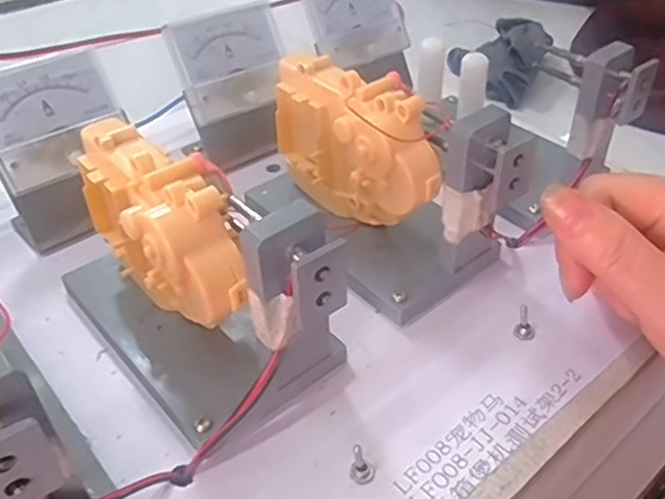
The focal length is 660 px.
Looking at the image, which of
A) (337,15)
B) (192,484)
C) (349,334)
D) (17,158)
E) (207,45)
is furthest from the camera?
(337,15)

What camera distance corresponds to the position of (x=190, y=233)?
229 mm

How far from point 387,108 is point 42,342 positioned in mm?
177

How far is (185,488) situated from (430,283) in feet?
0.44

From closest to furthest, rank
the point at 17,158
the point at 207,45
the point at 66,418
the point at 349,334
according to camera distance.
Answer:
the point at 66,418 → the point at 349,334 → the point at 17,158 → the point at 207,45

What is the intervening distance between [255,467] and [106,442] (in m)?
0.06

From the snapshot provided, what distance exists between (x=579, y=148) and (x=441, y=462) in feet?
0.60

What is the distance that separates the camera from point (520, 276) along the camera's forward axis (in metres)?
0.31

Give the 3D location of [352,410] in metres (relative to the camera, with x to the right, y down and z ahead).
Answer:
(0.008, 0.063, 0.258)

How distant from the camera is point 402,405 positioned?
0.850 ft

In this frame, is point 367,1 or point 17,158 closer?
point 17,158

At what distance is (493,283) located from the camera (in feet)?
1.02

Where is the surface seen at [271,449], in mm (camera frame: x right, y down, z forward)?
(-22, 74, 246)

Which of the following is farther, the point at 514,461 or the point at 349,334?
the point at 349,334

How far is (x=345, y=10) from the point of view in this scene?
1.376ft

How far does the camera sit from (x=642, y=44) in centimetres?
60.4

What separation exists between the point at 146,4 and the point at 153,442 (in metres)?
0.67

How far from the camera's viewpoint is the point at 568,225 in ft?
0.79

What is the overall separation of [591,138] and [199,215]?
20.9cm

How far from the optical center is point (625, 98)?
12.23 inches

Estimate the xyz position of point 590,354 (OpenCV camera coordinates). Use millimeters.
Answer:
(109, 44, 273)

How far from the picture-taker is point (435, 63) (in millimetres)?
382

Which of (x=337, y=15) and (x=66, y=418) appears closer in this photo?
(x=66, y=418)
